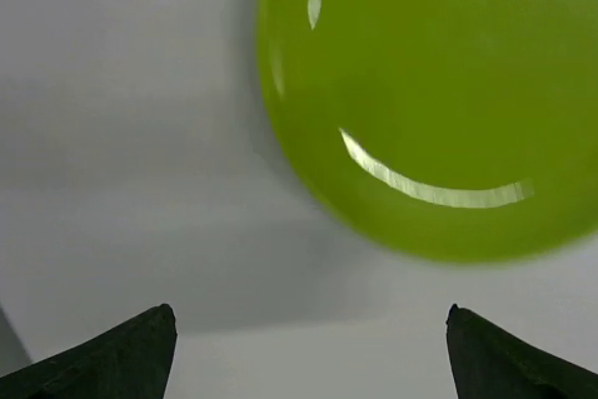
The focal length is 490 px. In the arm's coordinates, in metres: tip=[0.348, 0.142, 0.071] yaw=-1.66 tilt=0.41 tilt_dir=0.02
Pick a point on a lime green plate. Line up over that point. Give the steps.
Lime green plate: pixel (489, 108)
Where the gripper would land: (320, 240)
Error right in the picture ~ 0.060 m
Error up in the picture ~ 0.055 m
Picture right, in the arm's axes = (cos(yaw), sin(yaw)) = (cos(-1.66), sin(-1.66)) = (-0.089, -0.996)
Picture up, in the arm's axes = (-sin(yaw), cos(yaw)) = (0.996, -0.089)
Move = error right * picture right + error up * picture up = 0.060 * (-0.089, -0.996) + 0.055 * (0.996, -0.089) = (0.049, -0.065) m
Target = tip + move = (0.348, 0.142) + (0.049, -0.065) = (0.397, 0.077) m
Length of the move = sqrt(0.049**2 + (-0.065)**2) = 0.081 m
Lined up to begin with (within 0.02 m)? 0.081 >= 0.02, so no
